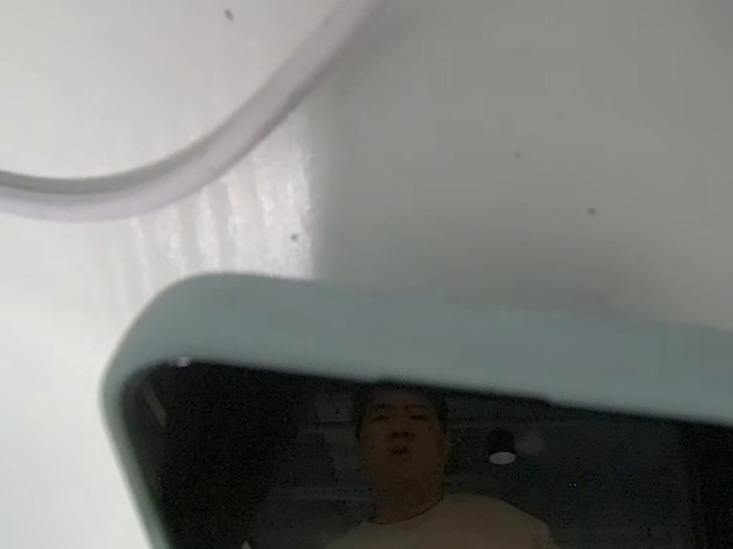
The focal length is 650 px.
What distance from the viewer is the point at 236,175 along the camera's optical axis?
96 mm

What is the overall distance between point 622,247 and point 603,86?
2.1cm

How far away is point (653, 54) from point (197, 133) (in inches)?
2.45

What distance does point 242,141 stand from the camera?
0.093 metres

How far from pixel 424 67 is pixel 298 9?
0.017 m

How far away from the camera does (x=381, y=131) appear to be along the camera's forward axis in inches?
3.34

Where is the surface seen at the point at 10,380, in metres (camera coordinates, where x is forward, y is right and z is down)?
(0.138, -0.069, 0.019)

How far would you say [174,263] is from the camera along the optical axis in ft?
0.357

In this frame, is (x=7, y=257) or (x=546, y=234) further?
(x=7, y=257)

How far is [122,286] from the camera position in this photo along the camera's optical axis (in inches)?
4.54

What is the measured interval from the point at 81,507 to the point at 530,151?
4.93 inches

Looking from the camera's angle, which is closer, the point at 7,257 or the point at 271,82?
the point at 271,82

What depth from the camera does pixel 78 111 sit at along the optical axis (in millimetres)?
99

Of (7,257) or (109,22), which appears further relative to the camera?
(7,257)

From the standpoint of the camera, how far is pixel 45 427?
0.465 ft

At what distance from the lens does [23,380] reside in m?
0.137

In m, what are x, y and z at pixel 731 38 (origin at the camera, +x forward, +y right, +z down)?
(0.065, 0.040, -0.024)

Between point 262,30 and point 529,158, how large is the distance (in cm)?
3.7

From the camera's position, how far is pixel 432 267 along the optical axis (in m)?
0.093

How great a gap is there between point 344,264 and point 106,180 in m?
0.039

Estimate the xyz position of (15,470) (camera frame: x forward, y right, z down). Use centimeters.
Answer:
(15.3, -7.5, 3.9)
